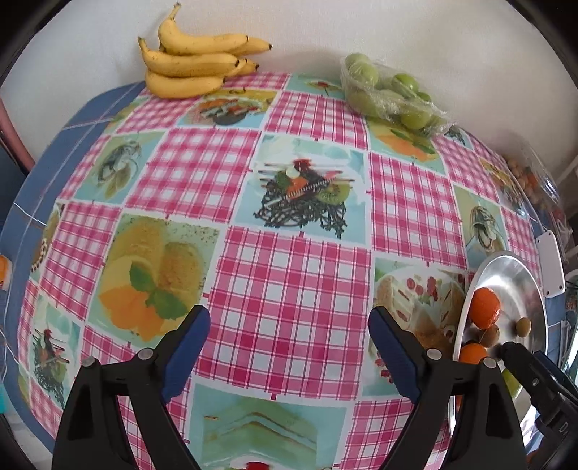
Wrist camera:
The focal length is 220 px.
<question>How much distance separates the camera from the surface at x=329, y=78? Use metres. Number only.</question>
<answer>0.315</answer>
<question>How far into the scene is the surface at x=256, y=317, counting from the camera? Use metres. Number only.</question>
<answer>0.157</answer>
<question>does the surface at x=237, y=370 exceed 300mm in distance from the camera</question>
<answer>No</answer>
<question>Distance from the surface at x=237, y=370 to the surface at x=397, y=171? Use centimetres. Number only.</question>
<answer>25.5</answer>
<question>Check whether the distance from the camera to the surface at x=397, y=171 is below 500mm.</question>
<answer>Yes</answer>
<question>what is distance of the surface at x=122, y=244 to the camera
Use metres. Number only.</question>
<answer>0.170</answer>
